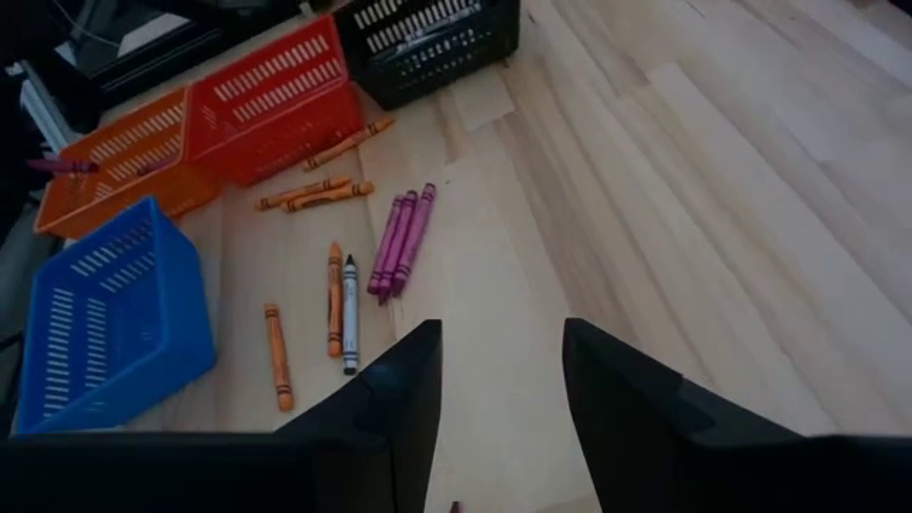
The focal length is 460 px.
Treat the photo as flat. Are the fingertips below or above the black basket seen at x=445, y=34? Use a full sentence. In the photo, the fingertips are below the black basket seen at x=445, y=34.
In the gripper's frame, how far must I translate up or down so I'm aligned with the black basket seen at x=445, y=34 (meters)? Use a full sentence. The up/down move of the end effector in its own frame that lines it up with the black basket seen at x=445, y=34 is 0.091m up.
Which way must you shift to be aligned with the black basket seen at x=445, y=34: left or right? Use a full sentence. In this image, the black basket seen at x=445, y=34 sits on the gripper's left.
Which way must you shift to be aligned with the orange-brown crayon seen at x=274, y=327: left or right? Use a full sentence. In this image, the orange-brown crayon seen at x=274, y=327 sits on the gripper's left.
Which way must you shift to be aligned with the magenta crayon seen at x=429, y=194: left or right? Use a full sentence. In this image, the magenta crayon seen at x=429, y=194 sits on the gripper's left.
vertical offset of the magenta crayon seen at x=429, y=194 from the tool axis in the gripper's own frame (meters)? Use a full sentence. The up/down move of the end effector in its own frame that lines it up with the magenta crayon seen at x=429, y=194 is 0.022m down.
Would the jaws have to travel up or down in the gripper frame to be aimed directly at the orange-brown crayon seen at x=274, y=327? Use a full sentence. In the end effector's frame, the vertical direction toward the orange-brown crayon seen at x=274, y=327 is down.
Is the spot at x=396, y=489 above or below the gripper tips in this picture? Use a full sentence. In the picture, the spot at x=396, y=489 is below the gripper tips.
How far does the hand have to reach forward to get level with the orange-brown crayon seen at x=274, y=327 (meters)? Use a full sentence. Depth-wise, along the approach, the orange-brown crayon seen at x=274, y=327 lies in front of the fingers by 0.193m.
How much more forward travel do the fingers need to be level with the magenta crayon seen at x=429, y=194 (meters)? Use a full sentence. The forward distance from the fingertips along the approach axis to the magenta crayon seen at x=429, y=194 is 0.243m.
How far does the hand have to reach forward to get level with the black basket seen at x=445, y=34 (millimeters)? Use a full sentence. The along-axis distance from the fingertips to the black basket seen at x=445, y=34 works out to 300mm.
